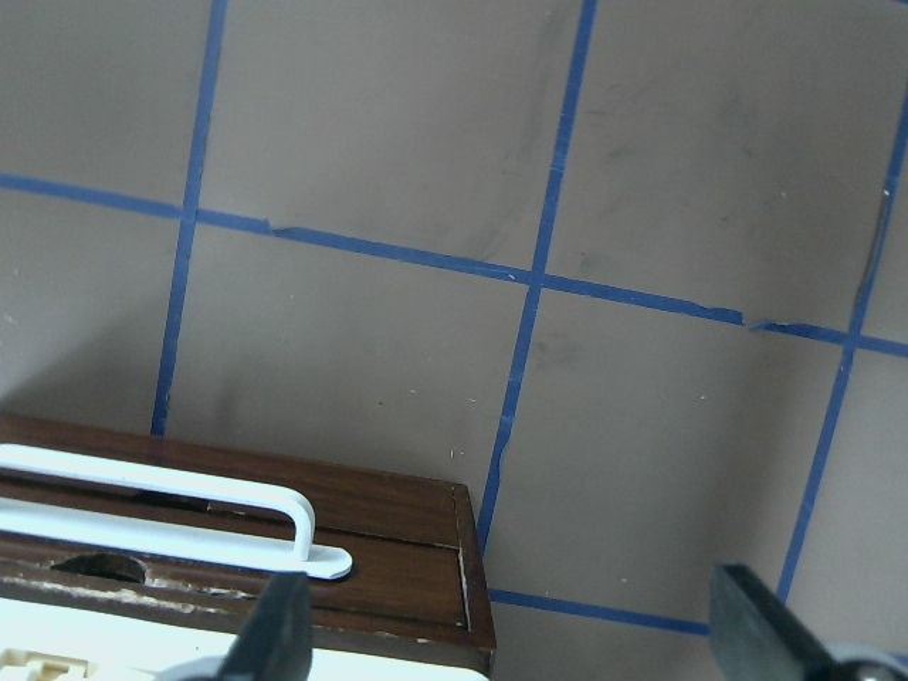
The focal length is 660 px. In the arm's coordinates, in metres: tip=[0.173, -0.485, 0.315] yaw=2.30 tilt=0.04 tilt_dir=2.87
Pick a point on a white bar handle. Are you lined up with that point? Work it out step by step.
White bar handle: pixel (20, 517)
Going straight down, the gripper lands at: (462, 389)
Error right in the picture: about -0.214 m
Error up in the picture: about -0.032 m
Picture right, in the arm's axes = (cos(yaw), sin(yaw)) = (cos(2.30), sin(2.30)) = (-0.666, 0.746)
Picture up, in the arm's axes = (-sin(yaw), cos(yaw)) = (-0.746, -0.666)
Move = error right * picture right + error up * picture up = -0.214 * (-0.666, 0.746) + (-0.032) * (-0.746, -0.666) = (0.166, -0.138) m
Target = tip + move = (0.173, -0.485) + (0.166, -0.138) = (0.339, -0.623) m
Distance to move = sqrt(0.166^2 + (-0.138)^2) = 0.216 m
Lined up (within 0.02 m)? 0.216 >= 0.02, so no
